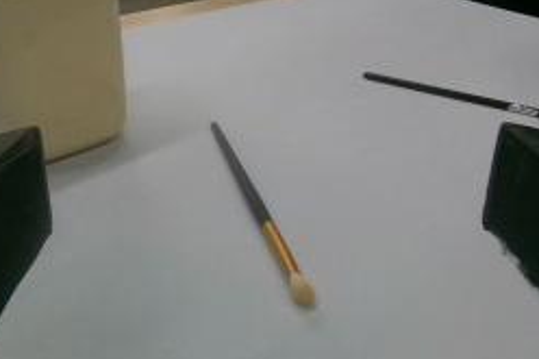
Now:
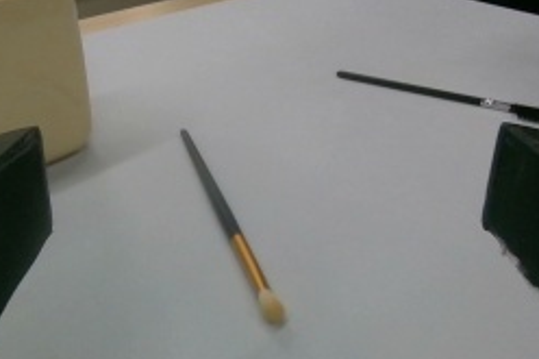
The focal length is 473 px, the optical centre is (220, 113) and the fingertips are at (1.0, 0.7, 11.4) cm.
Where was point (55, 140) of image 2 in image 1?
[91, 127]
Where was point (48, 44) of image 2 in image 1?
[92, 34]
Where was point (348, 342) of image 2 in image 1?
[378, 326]
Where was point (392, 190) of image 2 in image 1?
[418, 187]
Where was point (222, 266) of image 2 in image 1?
[254, 251]
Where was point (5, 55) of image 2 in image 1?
[51, 42]
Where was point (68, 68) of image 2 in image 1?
[108, 58]
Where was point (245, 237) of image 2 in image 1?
[275, 225]
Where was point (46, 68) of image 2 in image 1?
[88, 57]
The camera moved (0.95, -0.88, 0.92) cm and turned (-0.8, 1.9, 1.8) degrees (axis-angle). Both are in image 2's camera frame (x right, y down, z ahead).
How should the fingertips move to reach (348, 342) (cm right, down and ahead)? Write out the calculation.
Same point in image 1: (378, 326)
Lens distortion: small
Corrected for the turn = (378, 326) rotated by (0.8, -1.9, -1.8) degrees = (366, 311)
Disparity in y = 311 − 342 = -31 px
Pixels from centre = 311 − 113 = 198 px
Depth = (focal length × move down − pixels from centre × move ahead) ÷ disparity = (473 × (-0.88) − 198 × 0.92) ÷ (-31) = (-416.24 − 182.16) ÷ (-31) = -598.4 ÷ (-31) = 19.3 cm
Right of the camera = (x − centre x) × depth ÷ focal length = (348 − 220) × 19.3 ÷ 473 = 5.2 cm
Down from the camera = (y − centre y) × depth ÷ focal length = (342 − 113) × 19.3 ÷ 473 = 9.3 cm
Offset = (right, down, depth) − fingertips = (5.2, 9.3, 19.3) − (1.0, 0.7, 11.4) = (4.2, 8.6, 7.9) cm
Between the fingers? no
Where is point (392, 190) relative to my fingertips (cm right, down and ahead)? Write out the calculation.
Same point in image 1: (418, 187)
Lens distortion: small
Corrected for the turn = (418, 187) rotated by (0.8, -1.9, -1.8) degrees = (402, 173)
Disparity in y = 173 − 190 = -17 px
Pixels from centre = 173 − 113 = 60 px
Depth = (focal length × move down − pixels from centre × move ahead) ÷ disparity = (473 × (-0.88) − 60 × 0.92) ÷ (-17) = (-416.24 − 55.2) ÷ (-17) = -471.44 ÷ (-17) = 27.7 cm
Right of the camera = (x − centre x) × depth ÷ focal length = (392 − 220) × 27.7 ÷ 473 = 10.1 cm
Down from the camera = (y − centre y) × depth ÷ focal length = (190 − 113) × 27.7 ÷ 473 = 4.5 cm
Offset = (right, down, depth) − fingertips = (10.1, 4.5, 27.7) − (1.0, 0.7, 11.4) = (9.1, 3.8, 16.3) cm
Between the fingers? no
